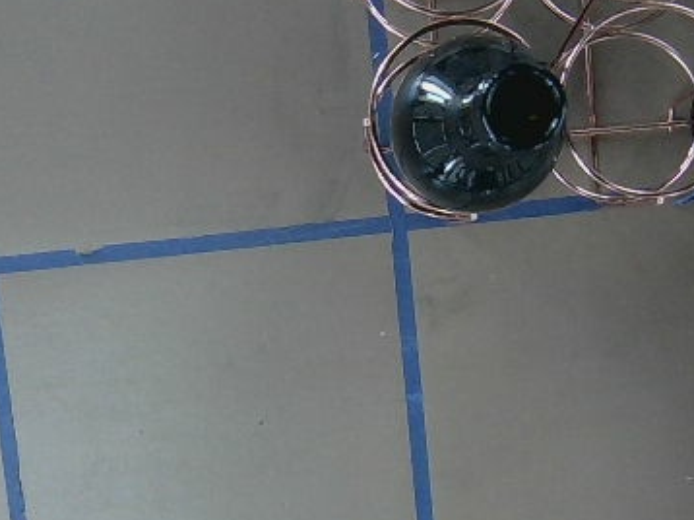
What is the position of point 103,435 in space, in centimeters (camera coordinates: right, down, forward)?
(-14.6, 10.6, 53.8)

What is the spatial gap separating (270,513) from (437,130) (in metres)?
0.286

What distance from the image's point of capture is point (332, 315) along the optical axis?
0.531m

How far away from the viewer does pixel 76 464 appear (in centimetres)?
53.9

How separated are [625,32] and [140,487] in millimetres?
386

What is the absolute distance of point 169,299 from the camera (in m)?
0.534

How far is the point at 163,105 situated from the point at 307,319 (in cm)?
14.9

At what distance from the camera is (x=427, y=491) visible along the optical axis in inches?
20.95

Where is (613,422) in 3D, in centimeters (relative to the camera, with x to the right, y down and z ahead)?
(16.0, 9.7, 52.7)

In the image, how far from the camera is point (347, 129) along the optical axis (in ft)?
1.732

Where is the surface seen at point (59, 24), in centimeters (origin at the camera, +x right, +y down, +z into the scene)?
(-16.5, -13.5, 53.1)

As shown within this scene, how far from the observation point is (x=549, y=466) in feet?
1.736

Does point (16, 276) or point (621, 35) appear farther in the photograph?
point (16, 276)

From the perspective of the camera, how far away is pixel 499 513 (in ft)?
1.742

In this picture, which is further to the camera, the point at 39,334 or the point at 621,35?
the point at 39,334

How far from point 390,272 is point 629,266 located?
0.140 meters

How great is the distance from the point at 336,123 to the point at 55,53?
16.7cm

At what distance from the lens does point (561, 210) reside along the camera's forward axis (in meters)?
0.525

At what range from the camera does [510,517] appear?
531mm

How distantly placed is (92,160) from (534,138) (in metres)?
0.331
